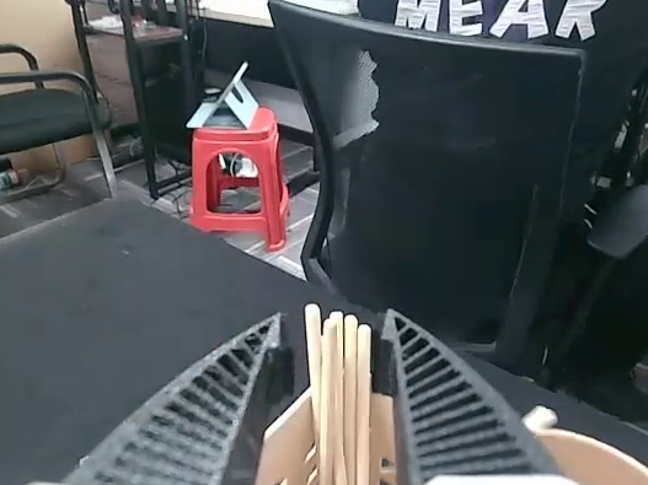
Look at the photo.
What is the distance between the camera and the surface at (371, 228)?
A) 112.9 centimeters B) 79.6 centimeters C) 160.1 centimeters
B)
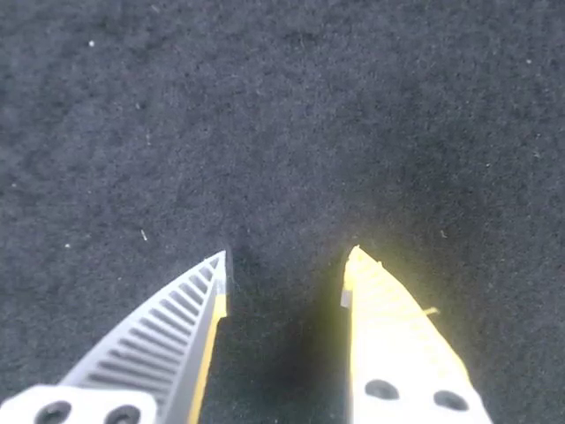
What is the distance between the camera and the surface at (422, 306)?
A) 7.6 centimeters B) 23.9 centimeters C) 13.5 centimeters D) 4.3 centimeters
C)
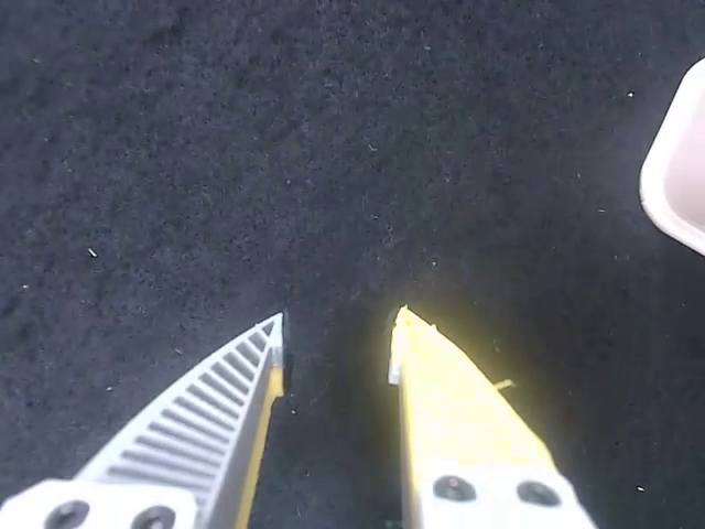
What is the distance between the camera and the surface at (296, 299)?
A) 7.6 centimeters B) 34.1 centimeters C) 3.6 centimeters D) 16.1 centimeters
D)
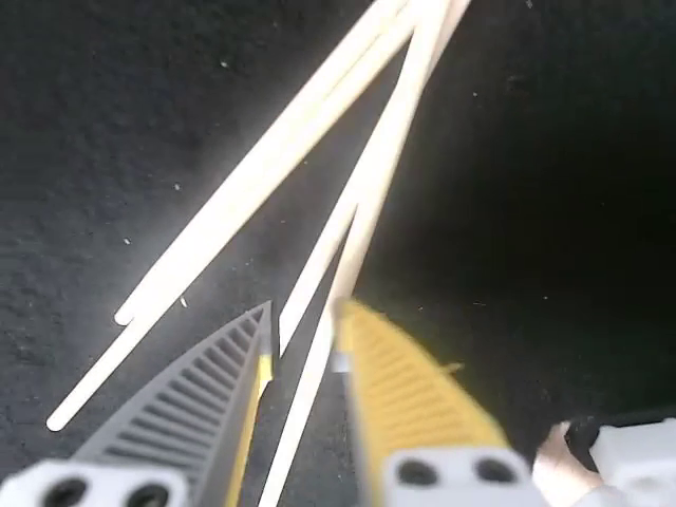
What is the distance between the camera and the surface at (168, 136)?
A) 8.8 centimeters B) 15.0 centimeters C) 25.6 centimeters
B)
